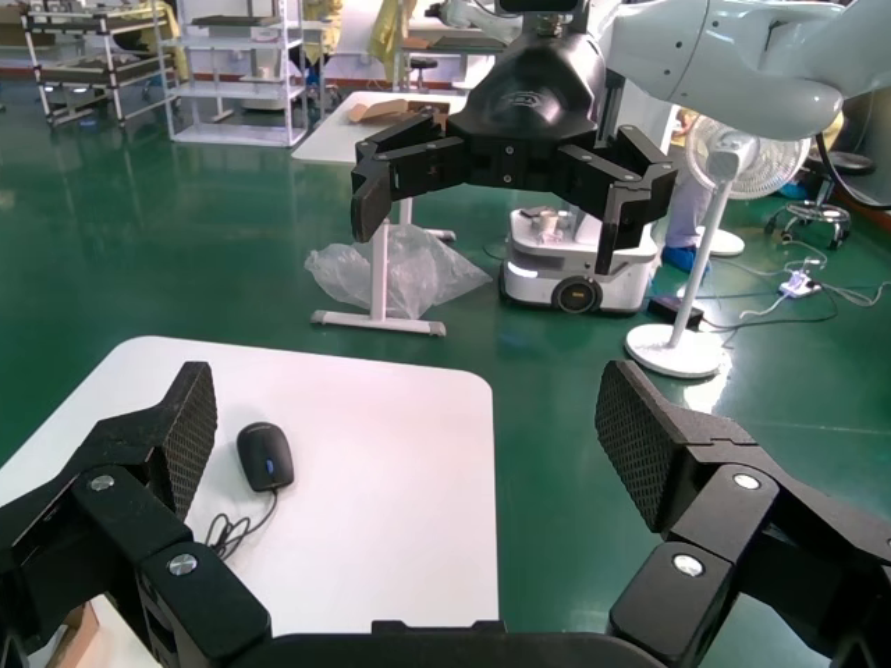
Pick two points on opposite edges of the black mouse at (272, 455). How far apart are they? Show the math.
True size ≈ 5.2 cm
Opposite edges: (241, 463), (290, 451)
Apparent size = √((290 - 241)² + (463 - 451)²) = 50 px
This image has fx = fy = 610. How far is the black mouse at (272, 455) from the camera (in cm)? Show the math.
Depth = focal length × true size / apparent size = 610 × 5.2 / 50 = 63.4 cm
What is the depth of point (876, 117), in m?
2.59
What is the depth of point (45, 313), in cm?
192.6
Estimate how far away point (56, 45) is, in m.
3.94
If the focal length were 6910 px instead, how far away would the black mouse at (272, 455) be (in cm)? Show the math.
Depth = focal length × true size / apparent size = 6910 × 5.2 / 50 = 718.6 cm
